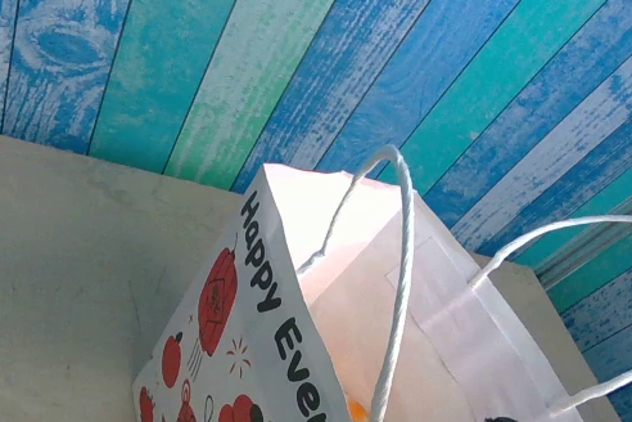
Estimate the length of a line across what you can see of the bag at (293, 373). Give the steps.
Real size ~ 28.6 cm
Edges: (140, 373), (554, 373)
Size in pixels = 554 - 140 = 414 px
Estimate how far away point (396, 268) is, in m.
0.33
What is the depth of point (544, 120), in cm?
66.8
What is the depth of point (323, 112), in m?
0.61
